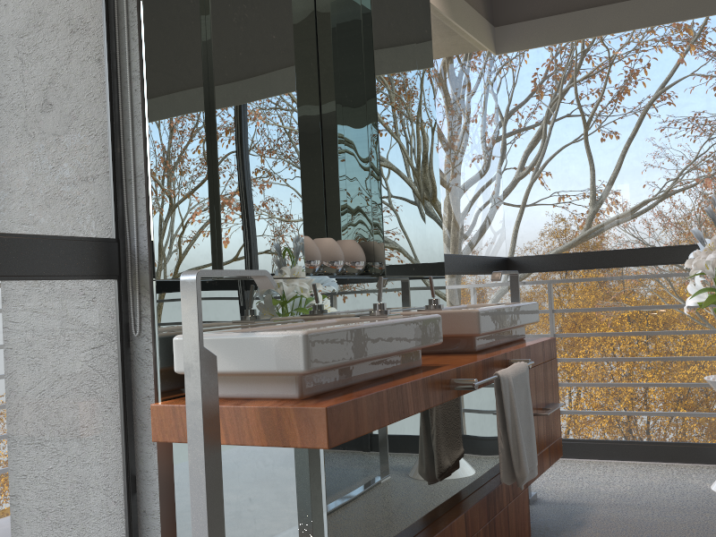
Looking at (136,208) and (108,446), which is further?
(108,446)

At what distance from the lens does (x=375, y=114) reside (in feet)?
9.45

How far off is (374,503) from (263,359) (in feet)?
1.46

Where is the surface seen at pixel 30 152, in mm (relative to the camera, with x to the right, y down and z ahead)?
(-2204, -782, 5458)

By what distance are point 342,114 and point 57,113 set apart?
3544 mm

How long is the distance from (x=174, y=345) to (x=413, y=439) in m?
0.66

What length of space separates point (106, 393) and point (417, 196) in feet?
9.95

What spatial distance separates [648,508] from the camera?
314 centimetres

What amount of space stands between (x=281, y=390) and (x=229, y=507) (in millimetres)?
288

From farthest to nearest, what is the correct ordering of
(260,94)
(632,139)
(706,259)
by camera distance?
(632,139), (706,259), (260,94)

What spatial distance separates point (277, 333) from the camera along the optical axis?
65.2 inches

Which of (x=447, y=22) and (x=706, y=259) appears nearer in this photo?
(x=706, y=259)

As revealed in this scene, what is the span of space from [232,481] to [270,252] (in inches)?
27.4

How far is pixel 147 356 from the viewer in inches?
72.2

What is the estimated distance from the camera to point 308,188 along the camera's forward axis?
288 centimetres

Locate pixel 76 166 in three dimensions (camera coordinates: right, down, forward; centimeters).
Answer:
(-204, -74, 586)

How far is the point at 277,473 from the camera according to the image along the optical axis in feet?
5.54

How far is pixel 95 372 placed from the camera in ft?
17.5

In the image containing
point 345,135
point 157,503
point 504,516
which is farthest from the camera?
point 345,135

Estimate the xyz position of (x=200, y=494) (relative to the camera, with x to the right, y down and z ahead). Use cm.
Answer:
(-30, 43, 152)

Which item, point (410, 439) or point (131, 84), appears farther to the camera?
point (410, 439)

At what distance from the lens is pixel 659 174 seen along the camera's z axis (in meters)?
5.86

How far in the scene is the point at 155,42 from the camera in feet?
6.18
